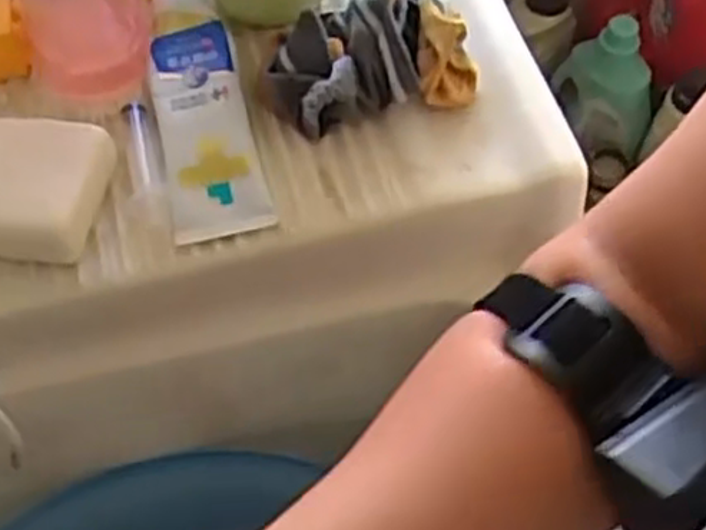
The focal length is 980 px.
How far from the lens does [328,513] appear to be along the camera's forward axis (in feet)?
1.057

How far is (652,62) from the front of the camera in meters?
1.565

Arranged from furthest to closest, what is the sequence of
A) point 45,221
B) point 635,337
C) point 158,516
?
1. point 158,516
2. point 45,221
3. point 635,337

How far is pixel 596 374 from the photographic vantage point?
319mm

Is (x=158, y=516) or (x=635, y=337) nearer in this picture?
(x=635, y=337)

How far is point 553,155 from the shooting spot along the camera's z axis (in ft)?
1.559

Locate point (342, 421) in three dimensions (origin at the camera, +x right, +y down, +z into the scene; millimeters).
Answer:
(-6, 90, 563)

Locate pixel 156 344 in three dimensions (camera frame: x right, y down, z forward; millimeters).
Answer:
(-96, 39, 482)

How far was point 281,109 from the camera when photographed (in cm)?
50.1

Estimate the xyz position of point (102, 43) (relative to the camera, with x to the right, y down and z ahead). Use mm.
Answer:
(-130, -115, 508)

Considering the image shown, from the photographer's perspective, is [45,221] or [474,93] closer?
[45,221]

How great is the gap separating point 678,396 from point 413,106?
0.716ft

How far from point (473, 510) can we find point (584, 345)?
0.212 feet

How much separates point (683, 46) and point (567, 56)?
0.211 m

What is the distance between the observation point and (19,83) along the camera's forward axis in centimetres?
52.7

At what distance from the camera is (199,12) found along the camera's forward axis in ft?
1.677

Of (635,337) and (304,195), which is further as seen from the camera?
(304,195)

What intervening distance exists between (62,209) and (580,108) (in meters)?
1.332

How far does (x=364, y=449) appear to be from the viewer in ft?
1.122

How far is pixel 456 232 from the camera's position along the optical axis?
478mm

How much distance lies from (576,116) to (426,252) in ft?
4.107

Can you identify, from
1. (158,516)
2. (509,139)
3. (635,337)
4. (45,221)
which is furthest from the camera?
(158,516)

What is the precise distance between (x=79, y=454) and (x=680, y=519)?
34.1 cm
